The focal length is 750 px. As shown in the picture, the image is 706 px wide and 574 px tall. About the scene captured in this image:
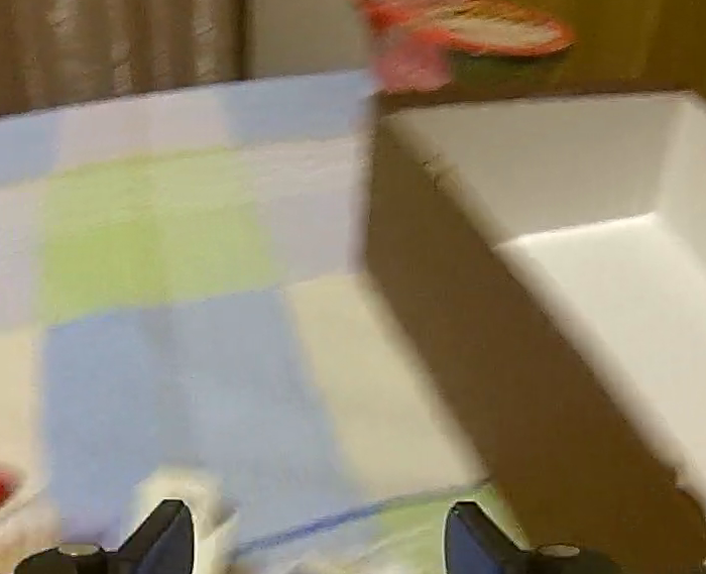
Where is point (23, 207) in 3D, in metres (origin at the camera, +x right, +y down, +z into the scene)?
(-0.234, -0.059, 0.498)

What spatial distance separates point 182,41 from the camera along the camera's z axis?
146.9cm

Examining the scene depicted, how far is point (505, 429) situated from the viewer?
0.315 m

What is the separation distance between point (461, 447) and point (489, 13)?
392mm

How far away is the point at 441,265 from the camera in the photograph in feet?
1.144

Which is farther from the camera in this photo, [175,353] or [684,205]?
[684,205]

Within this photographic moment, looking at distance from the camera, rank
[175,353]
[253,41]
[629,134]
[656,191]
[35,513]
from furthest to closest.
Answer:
[253,41] > [656,191] > [629,134] > [175,353] > [35,513]

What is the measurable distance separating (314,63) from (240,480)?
3.018ft

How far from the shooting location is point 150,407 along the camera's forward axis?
0.368 m

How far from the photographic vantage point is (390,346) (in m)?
0.416

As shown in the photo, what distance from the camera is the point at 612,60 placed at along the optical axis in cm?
85.0

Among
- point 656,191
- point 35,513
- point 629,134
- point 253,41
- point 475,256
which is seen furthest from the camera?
point 253,41

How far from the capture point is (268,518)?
0.323 meters

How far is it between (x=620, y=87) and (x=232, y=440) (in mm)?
328

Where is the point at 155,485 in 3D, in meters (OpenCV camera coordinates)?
(-0.084, 0.084, 0.303)

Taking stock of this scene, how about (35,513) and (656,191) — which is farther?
(656,191)

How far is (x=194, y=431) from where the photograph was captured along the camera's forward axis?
1.179 feet

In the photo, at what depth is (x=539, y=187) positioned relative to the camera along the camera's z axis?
0.478 metres

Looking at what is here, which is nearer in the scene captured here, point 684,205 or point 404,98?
point 404,98

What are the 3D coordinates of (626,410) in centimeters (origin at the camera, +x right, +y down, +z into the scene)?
(8.9, 3.9, 22.9)

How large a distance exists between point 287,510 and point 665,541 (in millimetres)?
172

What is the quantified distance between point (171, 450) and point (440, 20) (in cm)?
40.3

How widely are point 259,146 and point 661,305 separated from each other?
1.048 ft
